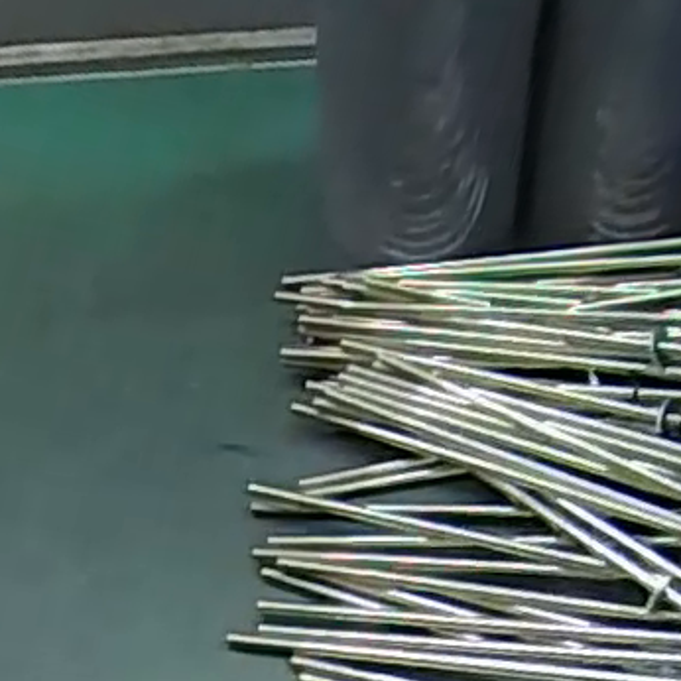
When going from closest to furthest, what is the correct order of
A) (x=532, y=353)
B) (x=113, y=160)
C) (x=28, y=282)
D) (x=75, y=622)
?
(x=75, y=622), (x=532, y=353), (x=28, y=282), (x=113, y=160)

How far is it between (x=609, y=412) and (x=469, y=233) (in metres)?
0.092

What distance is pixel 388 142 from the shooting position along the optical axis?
1.667ft

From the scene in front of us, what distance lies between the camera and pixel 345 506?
1.270ft

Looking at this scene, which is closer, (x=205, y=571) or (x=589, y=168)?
(x=205, y=571)

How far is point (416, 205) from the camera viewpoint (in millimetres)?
463

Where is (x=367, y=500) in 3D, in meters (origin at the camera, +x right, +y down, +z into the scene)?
(0.008, 0.051, 0.391)

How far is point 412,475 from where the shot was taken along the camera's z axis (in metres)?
0.395

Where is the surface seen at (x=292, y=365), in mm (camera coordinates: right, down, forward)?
(-17, 9, 425)

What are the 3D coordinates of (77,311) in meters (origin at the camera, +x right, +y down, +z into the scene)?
(-0.096, -0.010, 0.454)

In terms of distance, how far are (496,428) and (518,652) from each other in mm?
78

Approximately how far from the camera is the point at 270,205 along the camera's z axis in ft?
1.614

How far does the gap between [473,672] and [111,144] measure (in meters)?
0.278

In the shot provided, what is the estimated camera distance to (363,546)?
0.376 m

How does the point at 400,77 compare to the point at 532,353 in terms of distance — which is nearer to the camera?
the point at 532,353

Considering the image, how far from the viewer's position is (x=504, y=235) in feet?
1.485

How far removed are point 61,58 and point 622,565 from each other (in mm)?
359

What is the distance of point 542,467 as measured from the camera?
15.39 inches

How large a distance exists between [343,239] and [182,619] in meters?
0.166

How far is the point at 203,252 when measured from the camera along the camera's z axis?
0.470 m

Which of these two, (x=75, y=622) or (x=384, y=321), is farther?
(x=384, y=321)

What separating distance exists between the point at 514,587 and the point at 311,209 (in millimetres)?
183

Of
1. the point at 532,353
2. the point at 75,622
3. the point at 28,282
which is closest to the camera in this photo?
the point at 75,622
